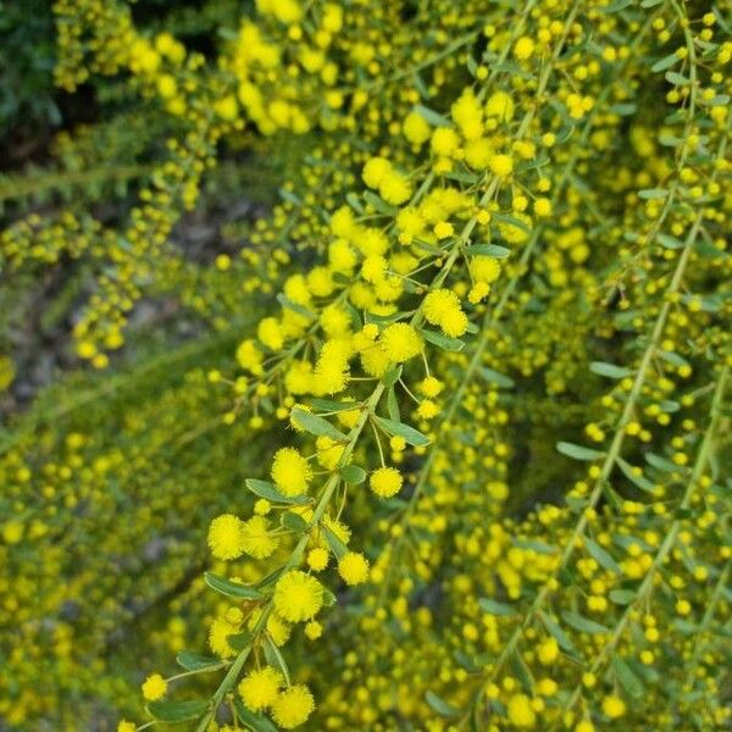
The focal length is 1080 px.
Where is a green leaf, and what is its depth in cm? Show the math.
Position in the image: (273, 493)
Edge pixels: (245, 483), (309, 502)
Size in pixels = √((309 - 245)² + (502 - 483)²) = 67 px
Actual size ≈ 1.3 cm
Distance from the camera = focal length · actual size / size in pixels = 1080 · 1.3 / 67 = 21.0 cm
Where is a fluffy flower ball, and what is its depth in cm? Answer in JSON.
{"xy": [298, 595], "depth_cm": 20.8}
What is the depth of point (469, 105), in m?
0.27
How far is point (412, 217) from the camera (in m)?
0.25
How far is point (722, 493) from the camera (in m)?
0.28
